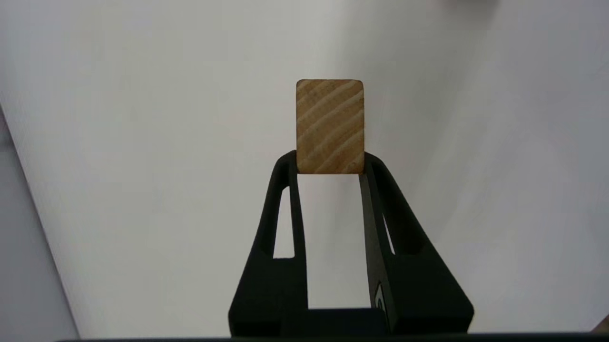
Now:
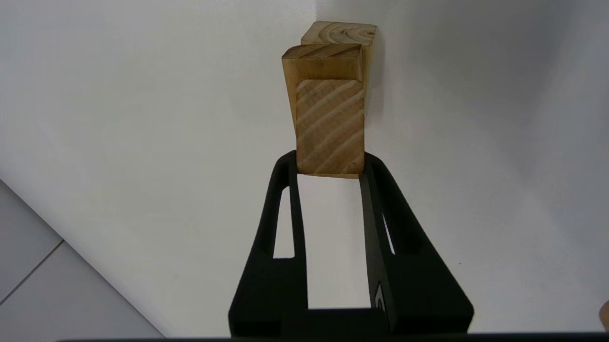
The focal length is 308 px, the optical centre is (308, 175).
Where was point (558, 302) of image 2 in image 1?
[589, 244]
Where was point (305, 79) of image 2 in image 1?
moved
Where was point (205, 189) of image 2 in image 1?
[271, 63]
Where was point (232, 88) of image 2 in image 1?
out of view
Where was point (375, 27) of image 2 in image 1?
out of view
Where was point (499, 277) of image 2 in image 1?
[544, 208]
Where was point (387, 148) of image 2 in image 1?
[494, 23]
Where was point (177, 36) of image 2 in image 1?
out of view
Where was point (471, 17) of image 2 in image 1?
out of view
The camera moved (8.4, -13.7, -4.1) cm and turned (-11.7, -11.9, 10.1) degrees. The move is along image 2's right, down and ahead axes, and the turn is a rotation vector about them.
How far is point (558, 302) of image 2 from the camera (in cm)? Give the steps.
In image 1: (589, 244)
Lens distortion: small
Corrected for the turn = (589, 244) rotated by (11.7, 11.9, -10.1) degrees = (736, 120)
Disparity in y = 120 - 302 = -182 px
Pixels from centre = 120 - 175 = -55 px
Depth = (focal length * move down - pixels from centre * move ahead) / disparity = (308 * (-13.7) - (-55) * (-4.1)) / (-182) = (-4219.6 - 225.5) / (-182) = -4445.1 / (-182) = 24.4 cm
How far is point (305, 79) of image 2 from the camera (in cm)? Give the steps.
In image 1: it moved, so can't triangulate
Depth by eye: about 10.8 cm
